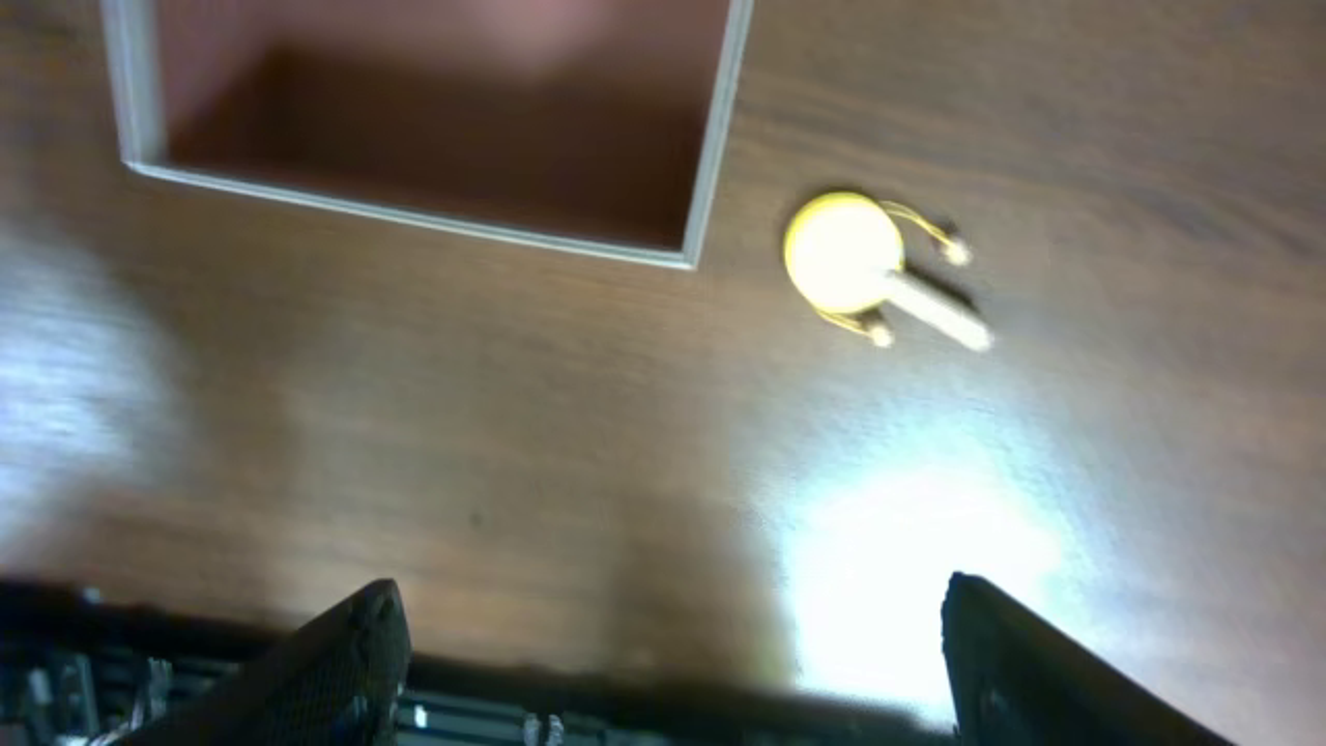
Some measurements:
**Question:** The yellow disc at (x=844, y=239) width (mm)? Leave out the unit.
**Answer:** 55

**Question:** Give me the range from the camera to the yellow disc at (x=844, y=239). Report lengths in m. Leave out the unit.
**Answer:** 0.316

